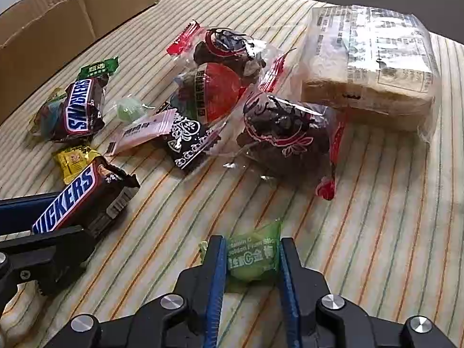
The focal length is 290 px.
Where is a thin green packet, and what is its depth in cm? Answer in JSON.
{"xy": [252, 252], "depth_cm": 11.8}
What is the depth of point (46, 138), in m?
0.176
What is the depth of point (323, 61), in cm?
15.8
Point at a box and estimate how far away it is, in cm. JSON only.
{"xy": [59, 35], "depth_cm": 20.9}
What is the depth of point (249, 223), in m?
0.136
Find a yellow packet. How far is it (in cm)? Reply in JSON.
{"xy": [72, 160], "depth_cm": 14.8}
